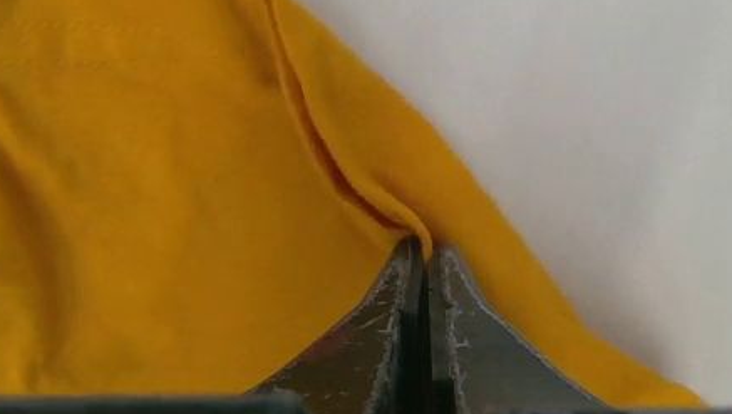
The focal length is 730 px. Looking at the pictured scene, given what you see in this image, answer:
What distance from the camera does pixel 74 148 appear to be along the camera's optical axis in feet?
0.492

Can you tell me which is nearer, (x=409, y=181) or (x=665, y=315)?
(x=409, y=181)

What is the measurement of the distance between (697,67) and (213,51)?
0.395 ft

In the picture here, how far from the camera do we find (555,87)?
0.557ft

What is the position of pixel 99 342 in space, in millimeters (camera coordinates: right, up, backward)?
(-53, -27, -155)

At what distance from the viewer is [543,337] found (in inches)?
6.80

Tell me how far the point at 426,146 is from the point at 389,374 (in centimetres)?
8.6

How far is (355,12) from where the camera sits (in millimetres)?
156

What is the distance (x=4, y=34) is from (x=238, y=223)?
58 mm

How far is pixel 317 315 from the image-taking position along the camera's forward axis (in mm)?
164

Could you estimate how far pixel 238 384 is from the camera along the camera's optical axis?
163 mm

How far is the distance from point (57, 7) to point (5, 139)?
0.090 ft

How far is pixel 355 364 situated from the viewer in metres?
0.087

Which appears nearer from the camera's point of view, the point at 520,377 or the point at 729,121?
the point at 520,377

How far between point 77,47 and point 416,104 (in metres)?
0.070

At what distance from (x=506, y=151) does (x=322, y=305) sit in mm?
55

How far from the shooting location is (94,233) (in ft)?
0.500

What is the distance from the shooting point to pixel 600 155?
0.575 ft

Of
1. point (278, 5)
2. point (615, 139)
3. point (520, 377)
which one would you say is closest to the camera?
point (520, 377)

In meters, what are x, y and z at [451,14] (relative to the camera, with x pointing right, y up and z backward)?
(0.020, 0.044, -0.161)

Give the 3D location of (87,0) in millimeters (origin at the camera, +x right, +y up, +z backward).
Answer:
(-53, 40, -144)

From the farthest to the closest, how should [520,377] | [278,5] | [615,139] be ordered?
[615,139]
[278,5]
[520,377]
